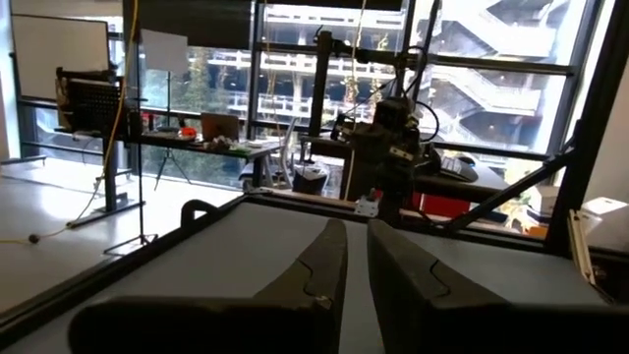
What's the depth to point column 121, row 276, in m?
Its depth is about 0.439 metres.
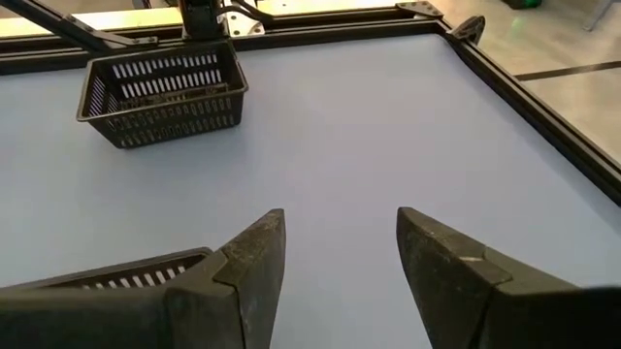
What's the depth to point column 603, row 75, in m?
Its depth is about 2.095 metres.
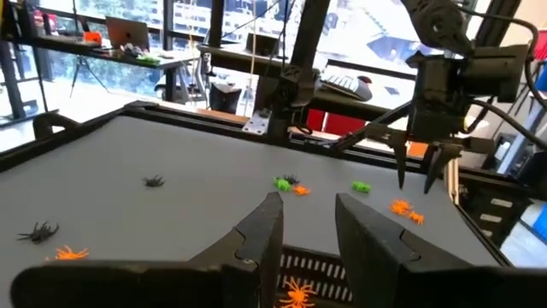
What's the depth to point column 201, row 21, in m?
Its depth is about 3.025 metres.
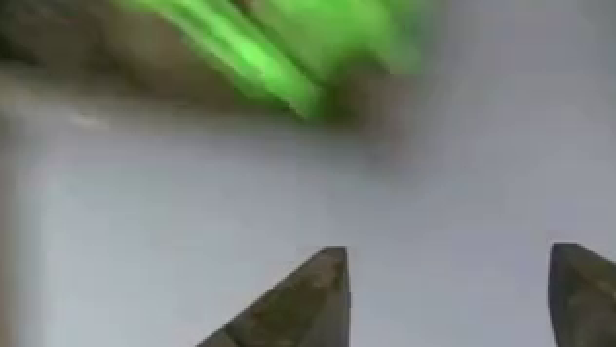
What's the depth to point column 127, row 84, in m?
Its depth is about 0.226 metres.
